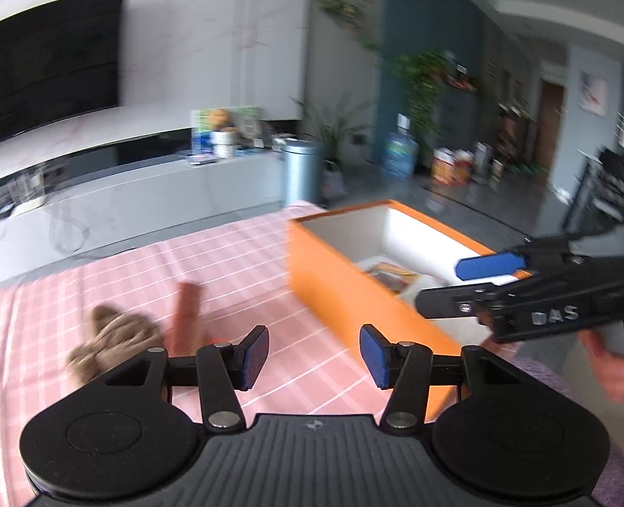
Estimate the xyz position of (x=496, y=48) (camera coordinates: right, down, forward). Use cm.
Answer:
(260.4, -293.3, 291.9)

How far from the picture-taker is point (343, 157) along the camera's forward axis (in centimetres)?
231.5

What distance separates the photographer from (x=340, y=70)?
6.302 feet

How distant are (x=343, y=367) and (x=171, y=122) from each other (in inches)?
64.61

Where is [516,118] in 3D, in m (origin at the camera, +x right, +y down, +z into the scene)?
(3.389, -2.274, 3.790)

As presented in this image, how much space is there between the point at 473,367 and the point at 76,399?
11.0 cm

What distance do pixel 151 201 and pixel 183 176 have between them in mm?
209

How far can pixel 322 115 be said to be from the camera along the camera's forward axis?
6.640 feet

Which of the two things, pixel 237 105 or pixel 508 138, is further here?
pixel 508 138

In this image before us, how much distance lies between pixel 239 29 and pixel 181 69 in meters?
0.426

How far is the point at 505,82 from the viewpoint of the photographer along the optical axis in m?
3.381

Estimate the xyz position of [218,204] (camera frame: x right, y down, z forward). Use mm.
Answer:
(-513, -270, 1599)

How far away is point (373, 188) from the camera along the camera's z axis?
2.194m

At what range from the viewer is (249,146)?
1687 millimetres

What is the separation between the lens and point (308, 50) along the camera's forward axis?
5.602ft

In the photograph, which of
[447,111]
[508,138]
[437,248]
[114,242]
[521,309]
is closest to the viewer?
[521,309]

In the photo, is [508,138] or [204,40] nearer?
[204,40]

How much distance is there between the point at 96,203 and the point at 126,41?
87.8 centimetres

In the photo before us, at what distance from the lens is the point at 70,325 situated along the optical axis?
32.2 centimetres

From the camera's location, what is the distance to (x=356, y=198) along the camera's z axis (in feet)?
6.570

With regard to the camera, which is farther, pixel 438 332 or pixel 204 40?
pixel 204 40

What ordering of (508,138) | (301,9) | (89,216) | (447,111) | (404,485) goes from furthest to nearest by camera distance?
(508,138), (447,111), (301,9), (89,216), (404,485)

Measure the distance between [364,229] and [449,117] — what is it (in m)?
2.634
